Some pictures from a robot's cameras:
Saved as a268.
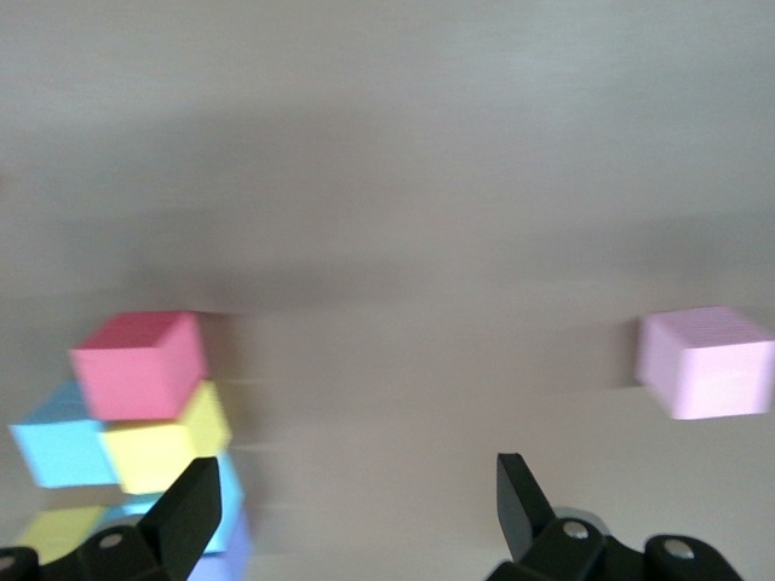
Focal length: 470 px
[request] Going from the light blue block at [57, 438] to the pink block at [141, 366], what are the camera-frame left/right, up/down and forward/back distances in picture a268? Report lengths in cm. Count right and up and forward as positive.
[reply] 7.7, 5.8, -2.7
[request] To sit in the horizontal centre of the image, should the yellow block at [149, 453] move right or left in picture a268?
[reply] right
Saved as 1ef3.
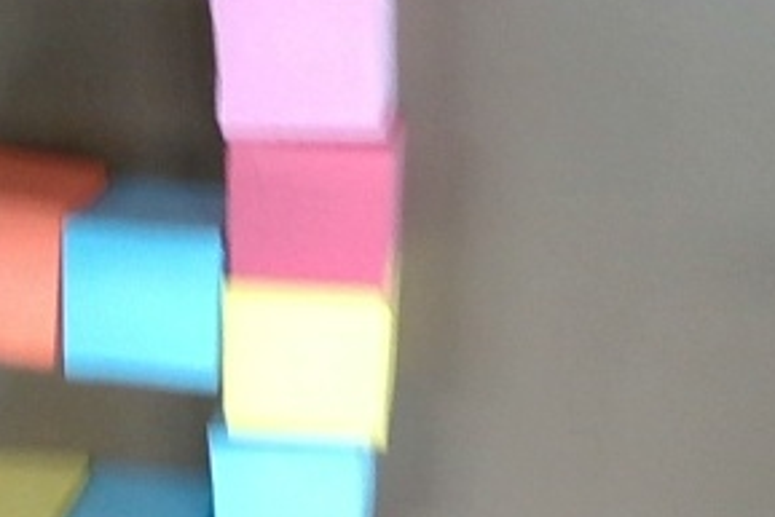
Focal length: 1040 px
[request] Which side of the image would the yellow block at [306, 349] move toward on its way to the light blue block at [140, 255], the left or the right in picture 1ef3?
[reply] left
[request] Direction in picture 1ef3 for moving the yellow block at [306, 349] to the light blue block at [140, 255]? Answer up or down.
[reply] up
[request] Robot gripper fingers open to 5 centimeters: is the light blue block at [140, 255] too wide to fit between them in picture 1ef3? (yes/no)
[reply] Yes.
